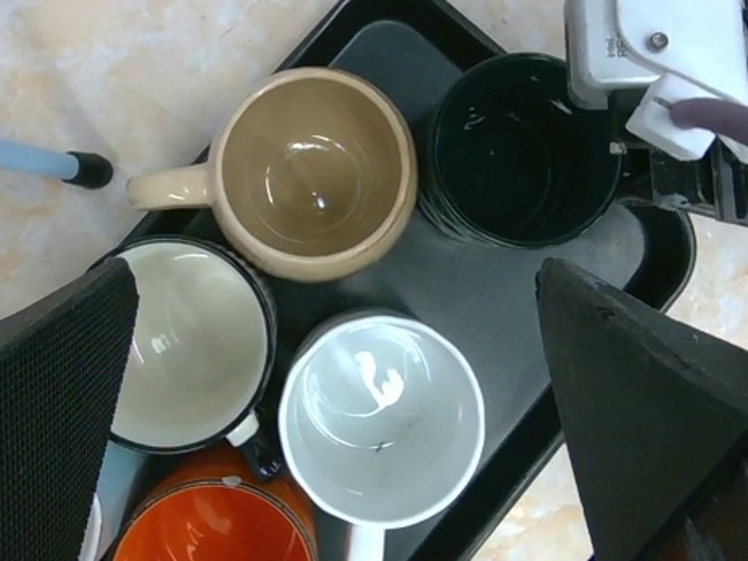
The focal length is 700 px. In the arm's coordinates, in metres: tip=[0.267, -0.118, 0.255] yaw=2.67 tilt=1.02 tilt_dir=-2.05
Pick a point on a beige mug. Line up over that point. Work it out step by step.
Beige mug: pixel (307, 179)
Going straight down, the gripper lands at: (333, 284)
Error right in the picture ≈ -0.013 m
Error up in the picture ≈ 0.054 m
Picture right, in the arm's axes = (cos(yaw), sin(yaw)) = (cos(2.67), sin(2.67)) = (-0.891, 0.454)
Picture up, in the arm's axes = (-sin(yaw), cos(yaw)) = (-0.454, -0.891)
Move = error right × picture right + error up × picture up = -0.013 × (-0.891, 0.454) + 0.054 × (-0.454, -0.891) = (-0.013, -0.054) m
Target = tip + move = (0.267, -0.118) + (-0.013, -0.054) = (0.254, -0.172) m
Length of the move = √((-0.013)² + (-0.054)²) = 0.056 m
Lined up before the move (within 0.02 m)? 0.056 ≥ 0.02, so no
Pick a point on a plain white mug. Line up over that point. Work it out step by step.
Plain white mug: pixel (382, 405)
Going straight down, the gripper lands at: (333, 284)
Error right in the picture ≈ 0.027 m
Error up in the picture ≈ -0.064 m
Picture right, in the arm's axes = (cos(yaw), sin(yaw)) = (cos(2.67), sin(2.67)) = (-0.891, 0.454)
Picture up, in the arm's axes = (-sin(yaw), cos(yaw)) = (-0.454, -0.891)
Move = error right × picture right + error up × picture up = 0.027 × (-0.891, 0.454) + (-0.064) × (-0.454, -0.891) = (0.005, 0.069) m
Target = tip + move = (0.267, -0.118) + (0.005, 0.069) = (0.272, -0.049) m
Length of the move = √(0.005² + 0.069²) = 0.069 m
Lined up before the move (within 0.02 m)? 0.069 ≥ 0.02, so no
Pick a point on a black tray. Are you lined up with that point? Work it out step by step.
Black tray: pixel (392, 34)
Going straight down, the gripper lands at: (333, 284)
Error right in the picture ≈ 0.034 m
Error up in the picture ≈ 0.143 m
Picture right, in the arm's axes = (cos(yaw), sin(yaw)) = (cos(2.67), sin(2.67)) = (-0.891, 0.454)
Picture up, in the arm's axes = (-sin(yaw), cos(yaw)) = (-0.454, -0.891)
Move = error right × picture right + error up × picture up = 0.034 × (-0.891, 0.454) + 0.143 × (-0.454, -0.891) = (-0.095, -0.112) m
Target = tip + move = (0.267, -0.118) + (-0.095, -0.112) = (0.172, -0.230) m
Length of the move = √((-0.095)² + (-0.112)²) = 0.147 m
Lined up (within 0.02 m)? 0.147 ≥ 0.02, so no
